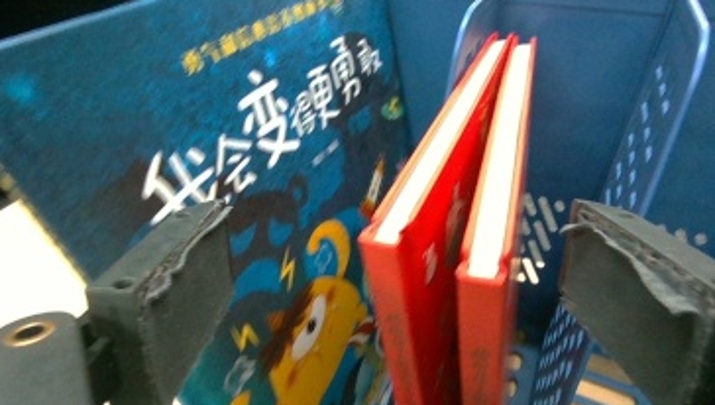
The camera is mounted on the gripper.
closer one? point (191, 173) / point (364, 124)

point (191, 173)

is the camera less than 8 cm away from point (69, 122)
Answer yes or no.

no

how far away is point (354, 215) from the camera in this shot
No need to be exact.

approximately 25 cm

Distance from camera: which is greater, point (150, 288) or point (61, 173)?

point (61, 173)

